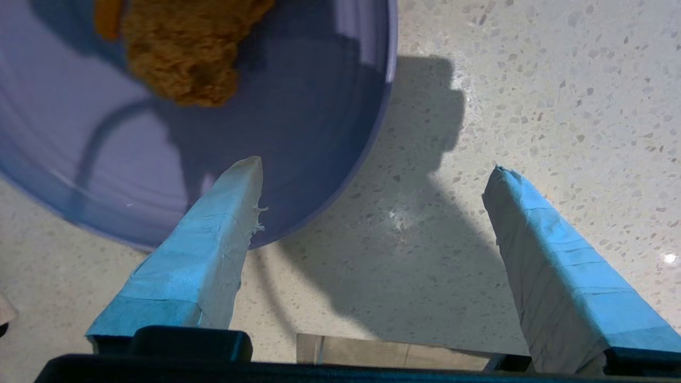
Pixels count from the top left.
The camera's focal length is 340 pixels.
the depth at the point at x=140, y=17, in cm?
Roughly 11.4 cm.
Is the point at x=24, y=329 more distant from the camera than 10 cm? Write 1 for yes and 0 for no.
1
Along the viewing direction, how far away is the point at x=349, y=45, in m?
It's about 0.137 m away.
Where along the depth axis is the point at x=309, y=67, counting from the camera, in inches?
Maybe 5.7 in.
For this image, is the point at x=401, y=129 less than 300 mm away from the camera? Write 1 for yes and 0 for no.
1
